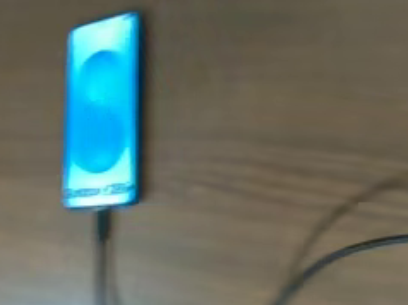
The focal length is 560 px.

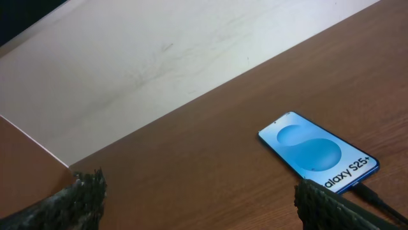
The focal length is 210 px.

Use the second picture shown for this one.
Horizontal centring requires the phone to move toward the left.
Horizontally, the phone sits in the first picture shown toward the left.
